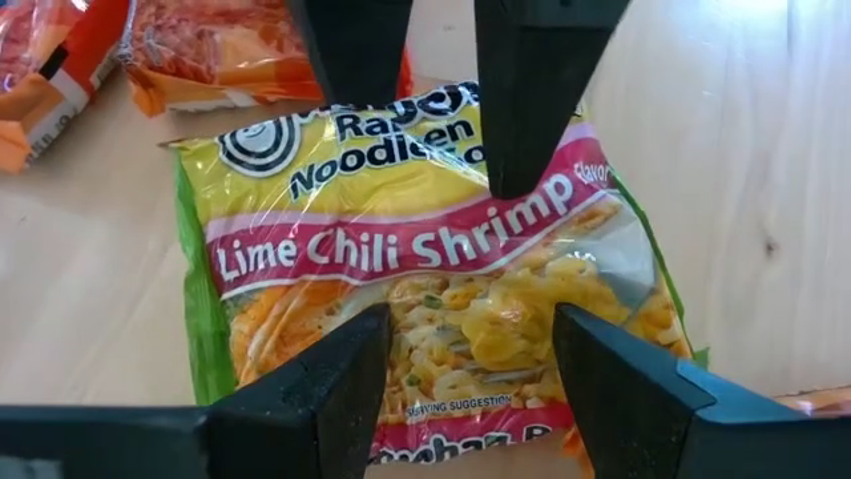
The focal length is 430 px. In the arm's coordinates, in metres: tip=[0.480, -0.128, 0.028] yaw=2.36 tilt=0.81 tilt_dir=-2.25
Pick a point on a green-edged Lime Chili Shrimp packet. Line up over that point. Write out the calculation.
Green-edged Lime Chili Shrimp packet: pixel (426, 266)
Going straight down, the gripper lands at: (469, 324)
Gap right in the picture ≈ -0.012 m
Gap up in the picture ≈ 0.015 m
Picture right, in the arm's axes = (cos(yaw), sin(yaw)) = (cos(2.36), sin(2.36)) = (-0.710, 0.704)
Picture up, in the arm's axes = (-sin(yaw), cos(yaw)) = (-0.704, -0.710)
Move = gap right × picture right + gap up × picture up = -0.012 × (-0.710, 0.704) + 0.015 × (-0.704, -0.710) = (-0.002, -0.019) m
New position = tip + move = (0.480, -0.128) + (-0.002, -0.019) = (0.478, -0.147) m
Distance to move = √((-0.002)² + (-0.019)²) = 0.019 m
Lined up already (within 0.02 m)? 0.019 < 0.02, so yes
